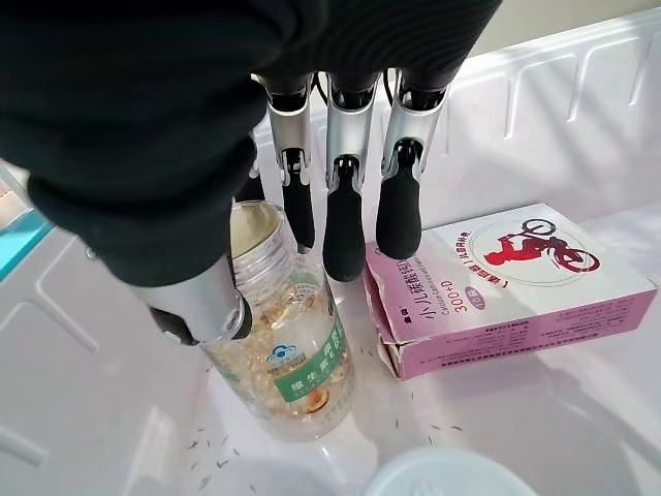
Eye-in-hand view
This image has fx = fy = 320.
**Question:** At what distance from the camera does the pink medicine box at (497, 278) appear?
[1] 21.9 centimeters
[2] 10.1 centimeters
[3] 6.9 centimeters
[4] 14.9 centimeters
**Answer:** [4] 14.9 centimeters

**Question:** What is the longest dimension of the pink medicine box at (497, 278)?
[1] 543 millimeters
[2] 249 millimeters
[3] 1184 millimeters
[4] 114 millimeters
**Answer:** [4] 114 millimeters

